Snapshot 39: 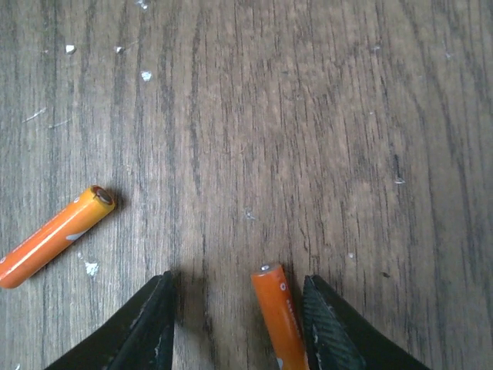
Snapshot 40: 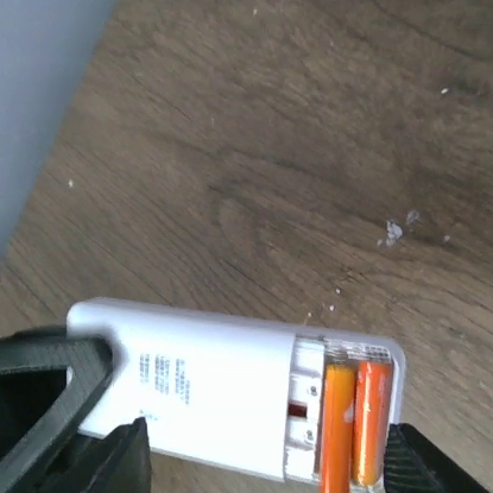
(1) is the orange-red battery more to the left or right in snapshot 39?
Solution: left
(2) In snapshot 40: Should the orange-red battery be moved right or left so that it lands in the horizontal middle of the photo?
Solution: left
